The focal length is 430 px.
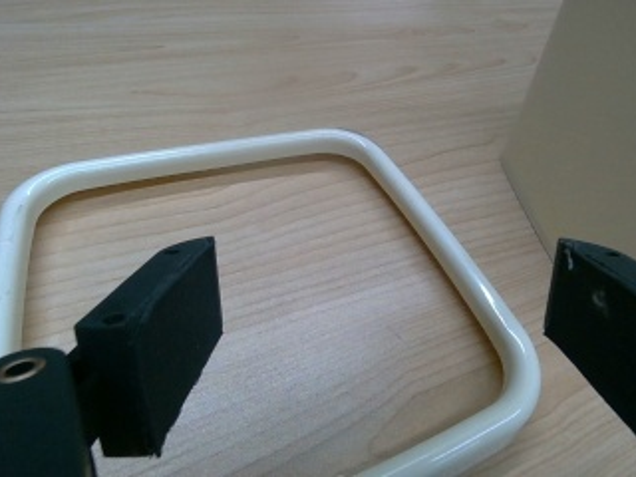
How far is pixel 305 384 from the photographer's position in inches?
5.53

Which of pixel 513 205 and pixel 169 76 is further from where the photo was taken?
pixel 169 76

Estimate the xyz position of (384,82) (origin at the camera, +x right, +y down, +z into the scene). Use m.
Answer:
(0.045, -0.106, 0.290)

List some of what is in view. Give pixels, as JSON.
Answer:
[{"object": "white ring", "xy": [436, 229]}]

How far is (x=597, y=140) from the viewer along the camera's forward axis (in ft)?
0.558

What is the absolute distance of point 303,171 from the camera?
0.215 metres

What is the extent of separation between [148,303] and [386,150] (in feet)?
0.613

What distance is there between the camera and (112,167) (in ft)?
0.612

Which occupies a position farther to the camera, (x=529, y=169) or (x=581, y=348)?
(x=529, y=169)

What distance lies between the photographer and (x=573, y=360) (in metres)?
0.086

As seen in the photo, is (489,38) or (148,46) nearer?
(148,46)

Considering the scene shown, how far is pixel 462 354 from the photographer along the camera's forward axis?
0.498ft

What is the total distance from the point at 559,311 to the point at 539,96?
0.152 m

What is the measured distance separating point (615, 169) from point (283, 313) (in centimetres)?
14.0

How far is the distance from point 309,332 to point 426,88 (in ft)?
0.679

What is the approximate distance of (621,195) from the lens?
15.9 centimetres

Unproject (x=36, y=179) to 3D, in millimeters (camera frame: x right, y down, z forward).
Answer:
(-109, -23, 173)

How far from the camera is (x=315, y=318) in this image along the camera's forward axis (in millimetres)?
158
